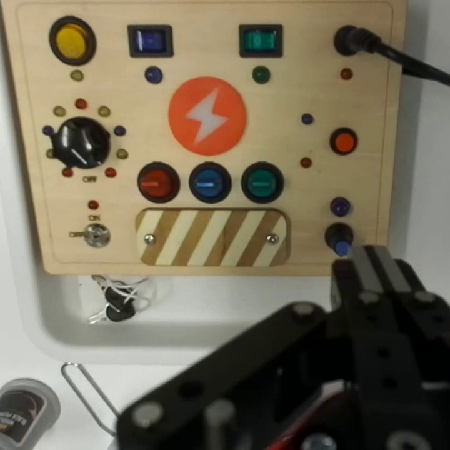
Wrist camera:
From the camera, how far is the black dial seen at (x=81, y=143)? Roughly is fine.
24 cm
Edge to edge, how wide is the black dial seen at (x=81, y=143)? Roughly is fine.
3 cm
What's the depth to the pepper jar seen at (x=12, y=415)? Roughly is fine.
30 cm
